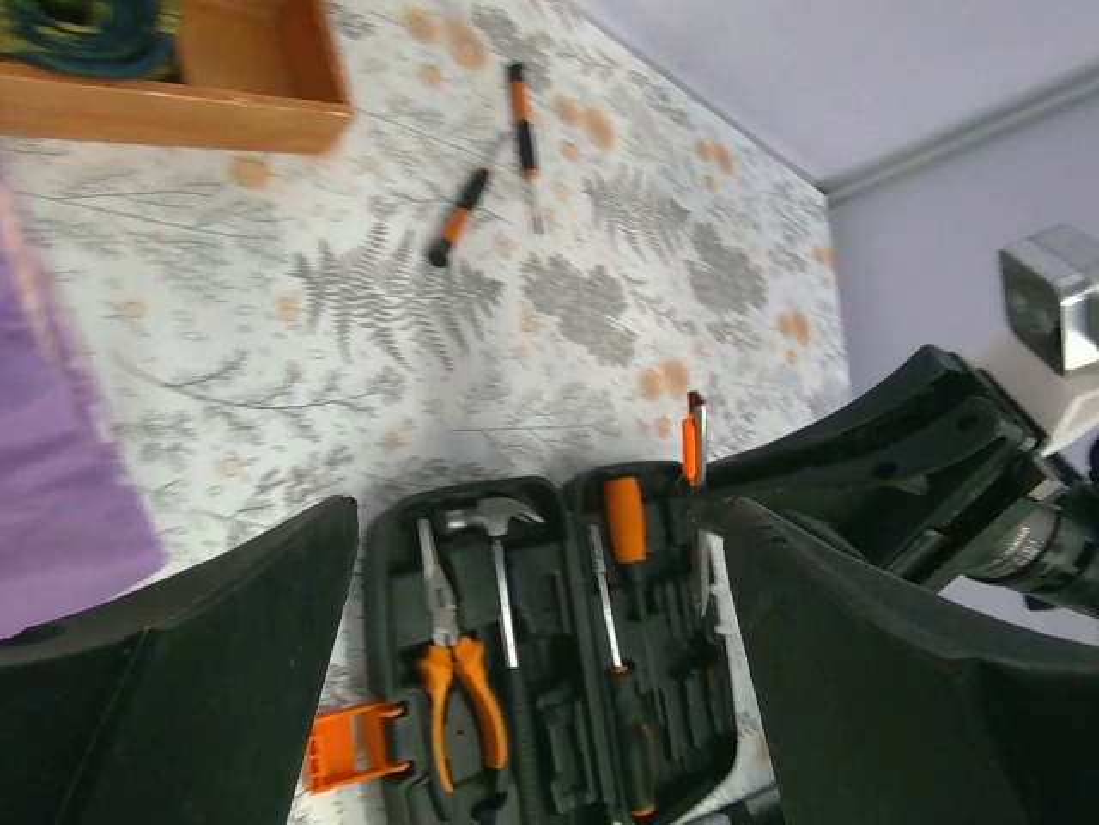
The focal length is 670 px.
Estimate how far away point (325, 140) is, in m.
0.393
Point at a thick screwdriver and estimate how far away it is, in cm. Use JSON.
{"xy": [636, 734], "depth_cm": 45.6}
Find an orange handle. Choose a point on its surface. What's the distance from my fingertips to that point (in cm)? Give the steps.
Where the fingertips would meet: at (536, 505), depth ≈ 14.9 cm
Orange handle: at (624, 502), depth ≈ 49.7 cm
Ahead = object depth - fingertip depth = 49.7 - 14.9 = 34.8 cm
Right of the fingertips ≈ 5.6 cm
Down from the fingertips ≈ 4.2 cm
Distance = √(ahead² + right² + down²) = √(34.8² + 5.6² + 4.2²) = 35.5 cm
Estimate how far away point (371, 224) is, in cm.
42.7
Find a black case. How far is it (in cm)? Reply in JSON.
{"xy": [552, 574], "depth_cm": 44.2}
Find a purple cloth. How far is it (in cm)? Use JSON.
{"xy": [78, 537], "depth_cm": 26.4}
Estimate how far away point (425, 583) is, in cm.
37.6
